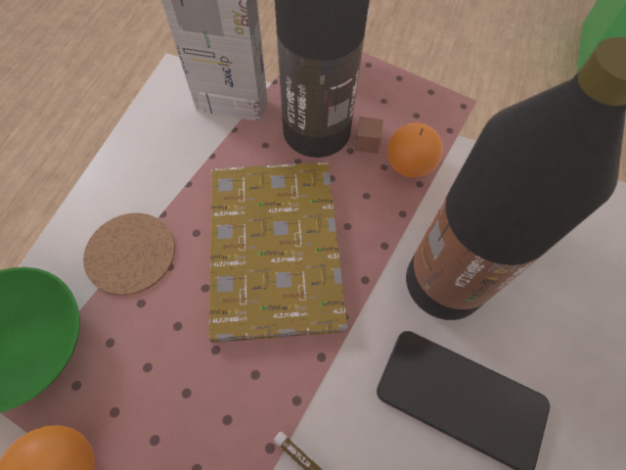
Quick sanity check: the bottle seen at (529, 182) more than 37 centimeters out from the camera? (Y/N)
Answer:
N
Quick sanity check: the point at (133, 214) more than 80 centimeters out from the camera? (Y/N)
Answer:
N
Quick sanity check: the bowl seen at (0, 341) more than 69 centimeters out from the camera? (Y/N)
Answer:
N
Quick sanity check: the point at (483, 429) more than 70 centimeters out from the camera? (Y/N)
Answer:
N
